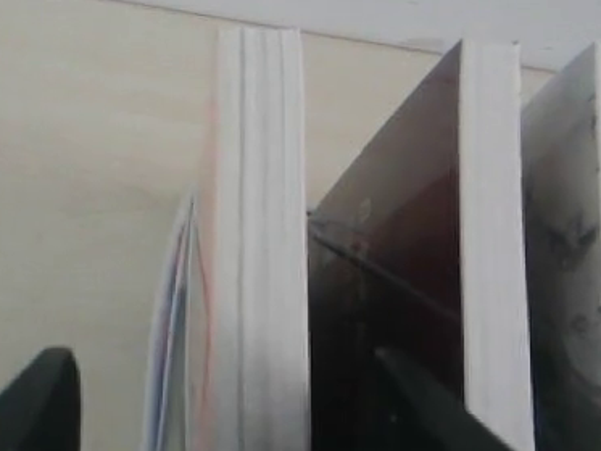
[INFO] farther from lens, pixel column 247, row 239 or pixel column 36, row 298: pixel column 36, row 298
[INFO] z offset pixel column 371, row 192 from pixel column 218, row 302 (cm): 7.1
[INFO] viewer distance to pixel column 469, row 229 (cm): 14.2
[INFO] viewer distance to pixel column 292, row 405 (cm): 12.7
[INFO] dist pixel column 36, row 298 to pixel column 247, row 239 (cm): 22.3
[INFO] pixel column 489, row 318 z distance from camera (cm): 13.7
